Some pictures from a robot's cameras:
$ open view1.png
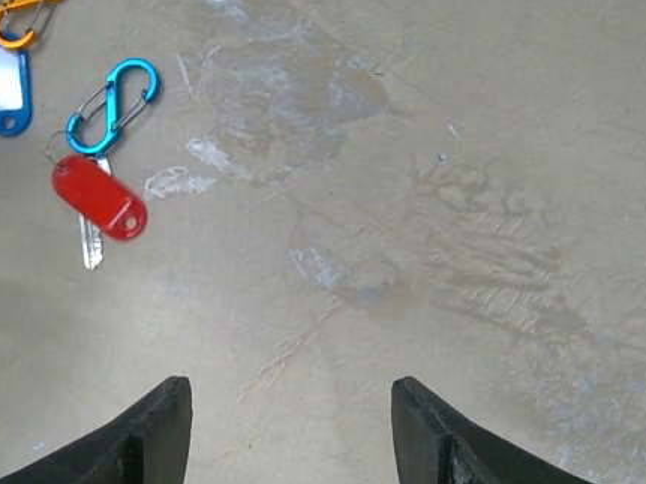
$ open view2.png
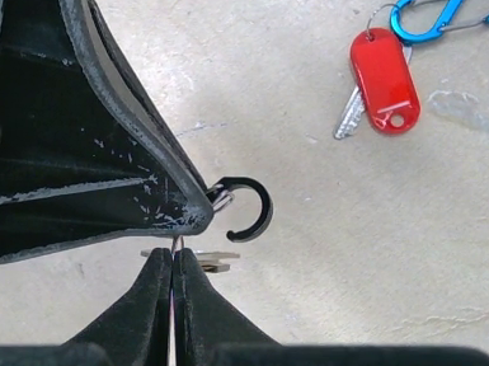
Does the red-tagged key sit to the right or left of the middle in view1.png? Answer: Left
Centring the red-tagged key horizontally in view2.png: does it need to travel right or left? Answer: Left
